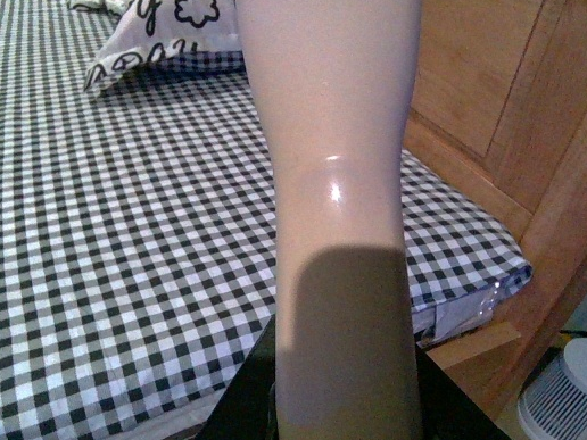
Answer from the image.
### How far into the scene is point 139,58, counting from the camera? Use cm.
68.1 cm

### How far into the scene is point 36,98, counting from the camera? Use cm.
71.0 cm

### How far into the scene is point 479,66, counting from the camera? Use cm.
51.1 cm

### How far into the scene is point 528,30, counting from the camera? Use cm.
45.0 cm

